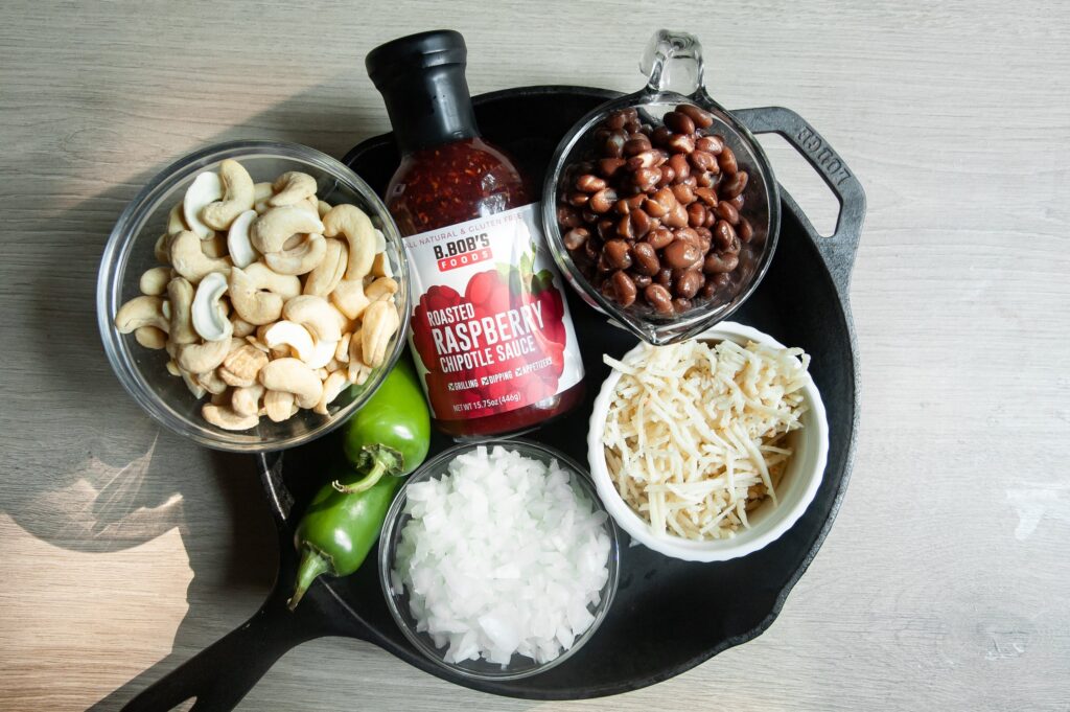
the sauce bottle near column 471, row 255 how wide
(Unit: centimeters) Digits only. 6.0
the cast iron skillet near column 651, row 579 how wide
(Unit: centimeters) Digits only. 30.5
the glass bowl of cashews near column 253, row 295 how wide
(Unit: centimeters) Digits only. 13.0
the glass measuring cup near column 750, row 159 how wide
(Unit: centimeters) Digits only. 10.7
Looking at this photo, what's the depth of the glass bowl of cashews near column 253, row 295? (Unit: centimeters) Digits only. 35.1
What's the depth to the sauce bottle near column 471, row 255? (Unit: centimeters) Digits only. 38.4
